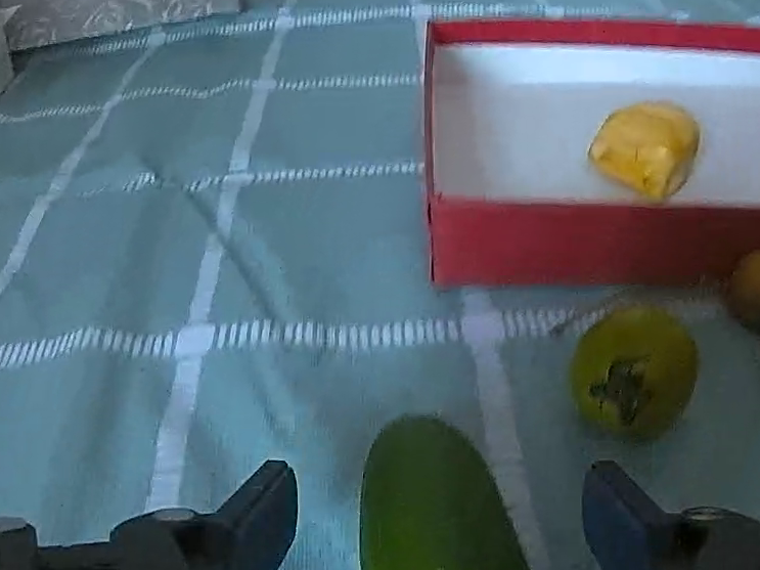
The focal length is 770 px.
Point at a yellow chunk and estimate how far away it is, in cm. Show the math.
Position in the image: (646, 147)
Endpoints: (601, 122), (690, 167)
Apparent size = √((690 - 601)² + (167 - 122)²) = 100 px
Physical size ≈ 4.0 cm
Distance from the camera = focal length · physical size / apparent size = 770 · 4.0 / 100 = 30.8 cm
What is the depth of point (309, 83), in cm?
40.3
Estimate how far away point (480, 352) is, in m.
0.23
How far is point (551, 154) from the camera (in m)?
0.33
